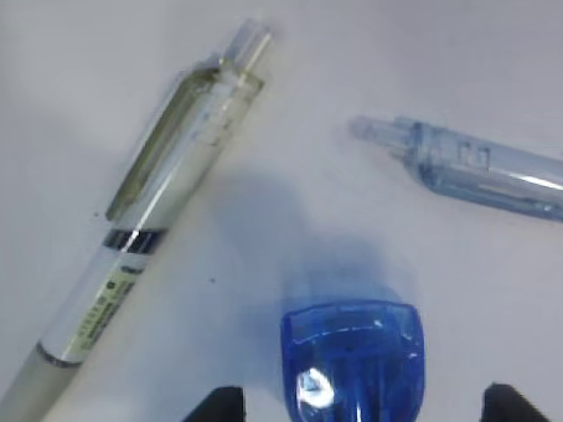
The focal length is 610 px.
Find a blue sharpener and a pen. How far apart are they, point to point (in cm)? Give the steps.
Blue sharpener: pixel (351, 377), depth ≈ 15.3 cm
Pen: pixel (117, 267), depth ≈ 14.5 cm
Offset in the image plane ≈ 6.2 cm
Depth offset = 15.3 − 14.5 = 0.8 cm
Total distance = √(offset in the image plane² + depth offset²) = √(6.2² + 0.8²) = 6.3 cm
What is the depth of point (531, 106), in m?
0.15
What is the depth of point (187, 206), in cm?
15.2
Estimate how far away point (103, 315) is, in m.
0.15
